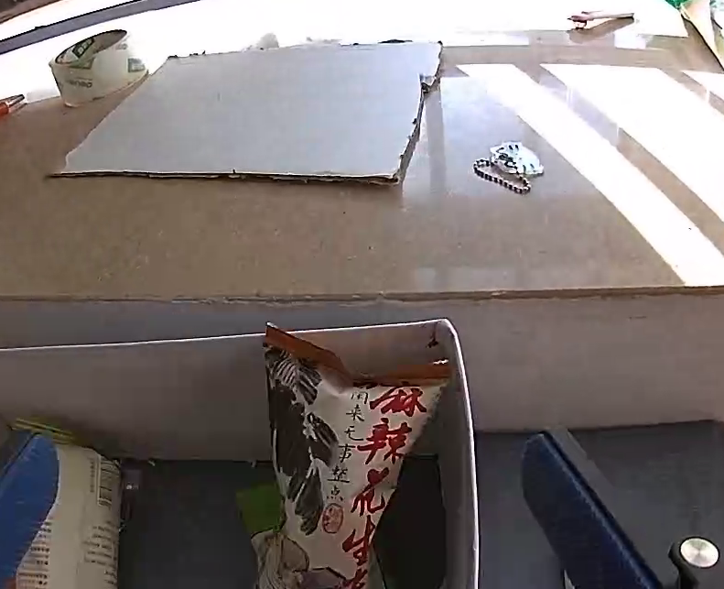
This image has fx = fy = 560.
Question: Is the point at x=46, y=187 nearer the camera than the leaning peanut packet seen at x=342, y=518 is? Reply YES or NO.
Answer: NO

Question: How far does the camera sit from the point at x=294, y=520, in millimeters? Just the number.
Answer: 219

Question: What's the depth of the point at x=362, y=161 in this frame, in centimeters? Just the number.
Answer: 32.5

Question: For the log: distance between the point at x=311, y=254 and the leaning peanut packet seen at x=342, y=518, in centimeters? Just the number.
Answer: 13.1

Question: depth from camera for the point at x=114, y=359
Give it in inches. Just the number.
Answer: 10.1

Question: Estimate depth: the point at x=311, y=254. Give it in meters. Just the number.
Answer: 0.282

